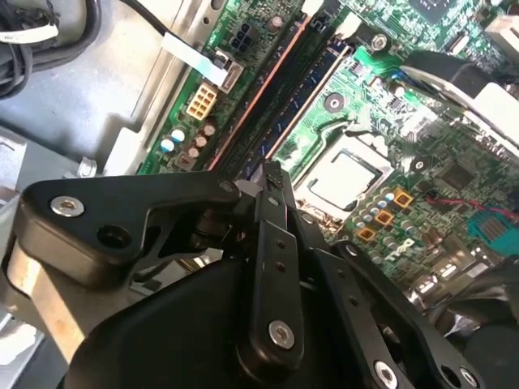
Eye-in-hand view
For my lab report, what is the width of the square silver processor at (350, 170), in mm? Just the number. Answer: 55
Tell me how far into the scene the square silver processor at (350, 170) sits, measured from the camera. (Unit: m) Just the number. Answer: 0.212
